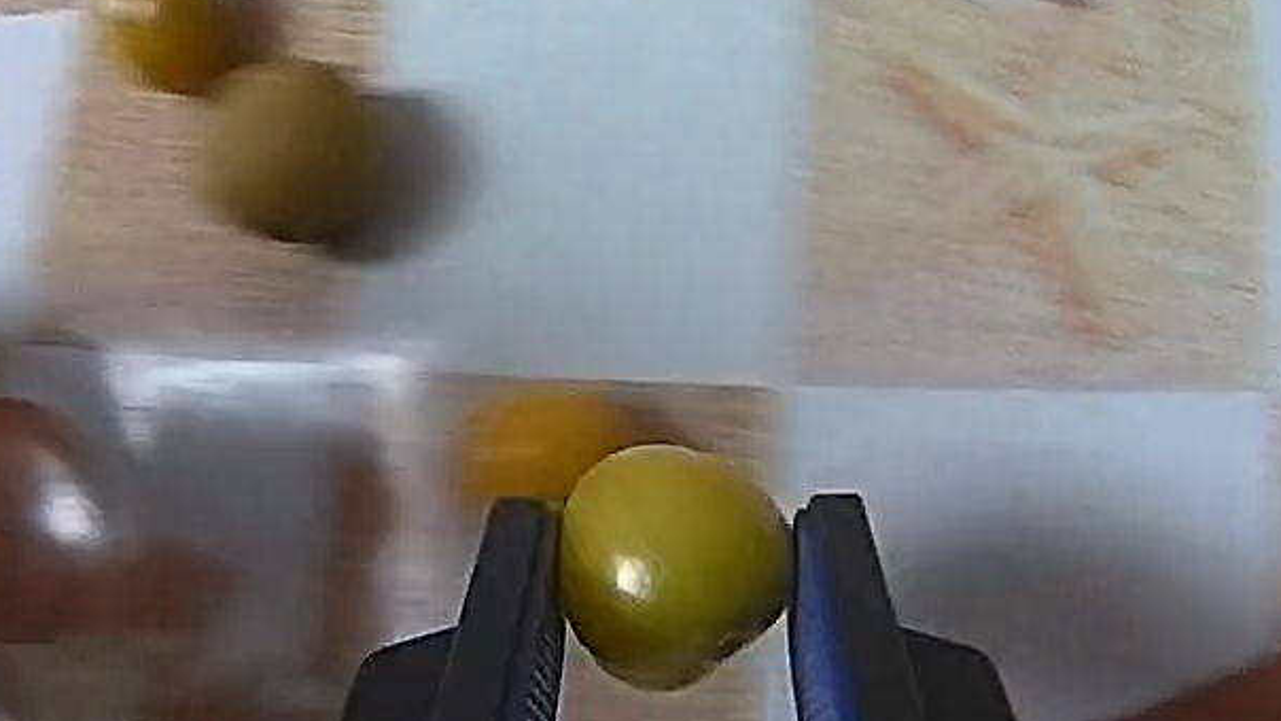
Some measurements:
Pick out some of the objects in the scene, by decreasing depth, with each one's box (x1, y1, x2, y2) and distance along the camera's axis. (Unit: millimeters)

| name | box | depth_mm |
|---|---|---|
| brown kiwi fruit | [199, 59, 382, 244] | 178 |
| orange fruit | [456, 386, 645, 515] | 170 |
| yellow cherry tomato | [558, 445, 793, 689] | 108 |

